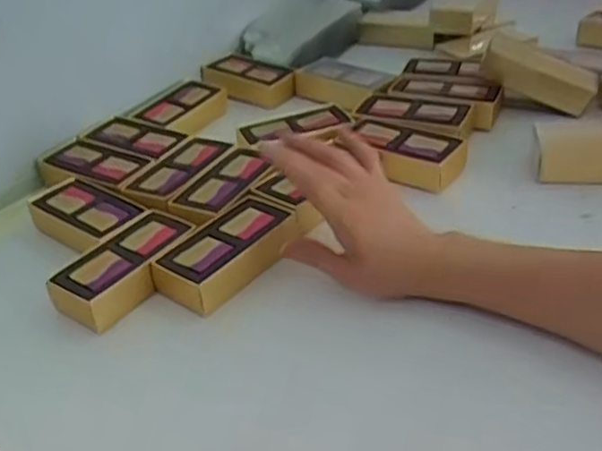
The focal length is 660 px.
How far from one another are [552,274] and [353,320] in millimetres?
139

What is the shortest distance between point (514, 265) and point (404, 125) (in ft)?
0.805

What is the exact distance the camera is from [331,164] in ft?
1.629

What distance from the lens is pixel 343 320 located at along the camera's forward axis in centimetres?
48.0

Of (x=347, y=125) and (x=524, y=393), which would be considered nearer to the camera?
(x=524, y=393)

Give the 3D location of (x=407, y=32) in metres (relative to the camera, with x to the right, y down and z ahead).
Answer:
(0.145, -0.265, 0.910)

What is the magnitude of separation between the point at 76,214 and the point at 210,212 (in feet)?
0.407

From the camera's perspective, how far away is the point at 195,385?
467 mm

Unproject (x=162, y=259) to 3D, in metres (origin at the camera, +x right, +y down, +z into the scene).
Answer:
(-0.108, 0.026, 0.510)

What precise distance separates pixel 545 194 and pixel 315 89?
0.990 ft

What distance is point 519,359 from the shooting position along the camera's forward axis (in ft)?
1.468

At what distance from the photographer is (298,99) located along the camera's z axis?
0.791 meters

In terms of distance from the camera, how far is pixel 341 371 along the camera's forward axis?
470 mm

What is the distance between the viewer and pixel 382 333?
1.560 ft

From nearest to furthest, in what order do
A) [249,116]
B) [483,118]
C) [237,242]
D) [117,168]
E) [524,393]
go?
[524,393], [237,242], [117,168], [483,118], [249,116]

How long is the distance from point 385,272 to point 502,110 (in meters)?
0.335

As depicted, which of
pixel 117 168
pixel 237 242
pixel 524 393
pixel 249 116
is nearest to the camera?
pixel 524 393

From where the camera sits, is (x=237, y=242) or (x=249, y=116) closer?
(x=237, y=242)

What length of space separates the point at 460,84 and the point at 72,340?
48.9 cm

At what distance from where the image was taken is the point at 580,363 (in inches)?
17.01

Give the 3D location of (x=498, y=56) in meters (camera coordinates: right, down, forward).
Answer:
(0.210, -0.180, 0.709)

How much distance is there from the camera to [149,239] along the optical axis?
53.8 centimetres

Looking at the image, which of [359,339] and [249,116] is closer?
[359,339]
